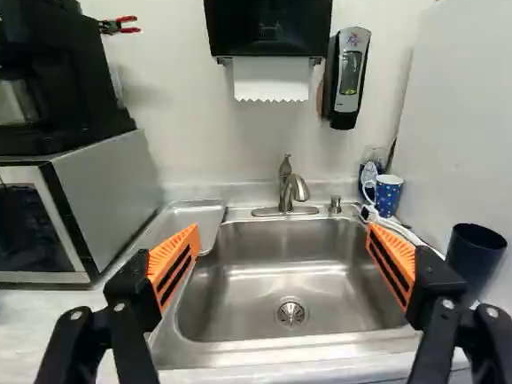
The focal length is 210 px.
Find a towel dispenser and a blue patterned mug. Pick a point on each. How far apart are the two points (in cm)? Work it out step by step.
Towel dispenser: at (267, 6), depth ≈ 47.5 cm
Blue patterned mug: at (388, 184), depth ≈ 72.0 cm
Offset in the image plane ≈ 56.7 cm
Depth offset = 72.0 - 47.5 = 24.5 cm
Straight-line distance = sqrt(offset in the image plane^2 + depth offset^2) = sqrt(56.7^2 + 24.5^2) = 61.8 cm
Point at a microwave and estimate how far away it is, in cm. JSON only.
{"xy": [66, 210], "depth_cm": 43.5}
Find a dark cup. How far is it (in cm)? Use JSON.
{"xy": [477, 248], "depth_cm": 39.5}
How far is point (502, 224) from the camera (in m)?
0.415
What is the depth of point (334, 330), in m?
0.622
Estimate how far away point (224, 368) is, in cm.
36.4
